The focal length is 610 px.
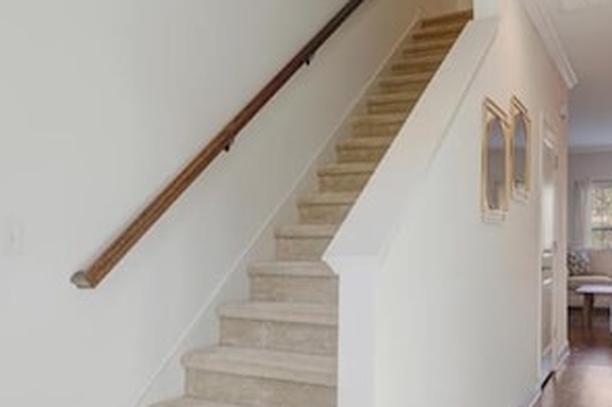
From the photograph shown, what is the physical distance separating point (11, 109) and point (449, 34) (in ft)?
13.0

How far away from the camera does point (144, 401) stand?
2437mm

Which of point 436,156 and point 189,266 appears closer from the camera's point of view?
point 436,156

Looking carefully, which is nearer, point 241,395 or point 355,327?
point 355,327

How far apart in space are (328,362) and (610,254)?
8230mm

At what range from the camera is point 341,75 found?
13.3ft

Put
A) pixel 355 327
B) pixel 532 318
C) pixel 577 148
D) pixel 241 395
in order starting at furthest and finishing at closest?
1. pixel 577 148
2. pixel 532 318
3. pixel 241 395
4. pixel 355 327

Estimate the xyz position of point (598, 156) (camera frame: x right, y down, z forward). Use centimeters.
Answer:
(476, -73, 981)

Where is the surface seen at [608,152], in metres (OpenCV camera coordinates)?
(4.88, -0.79, 9.71)

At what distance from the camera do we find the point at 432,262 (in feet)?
7.03

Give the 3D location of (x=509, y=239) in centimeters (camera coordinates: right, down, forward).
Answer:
(113, 21, 334)

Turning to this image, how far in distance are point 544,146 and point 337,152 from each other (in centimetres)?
166

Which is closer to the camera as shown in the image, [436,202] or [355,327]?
[355,327]

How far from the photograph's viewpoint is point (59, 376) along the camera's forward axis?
82.5 inches

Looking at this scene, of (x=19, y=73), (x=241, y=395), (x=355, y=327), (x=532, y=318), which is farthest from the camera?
(x=532, y=318)

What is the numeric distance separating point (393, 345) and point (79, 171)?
4.16 feet

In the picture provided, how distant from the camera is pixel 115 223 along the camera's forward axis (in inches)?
92.1

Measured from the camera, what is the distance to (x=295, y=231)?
10.7 ft

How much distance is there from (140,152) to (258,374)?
1.02 m

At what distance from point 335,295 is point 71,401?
125 centimetres

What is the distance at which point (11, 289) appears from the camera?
77.5 inches

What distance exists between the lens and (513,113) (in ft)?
11.1

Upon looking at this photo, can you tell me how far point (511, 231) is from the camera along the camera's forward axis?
3388 mm
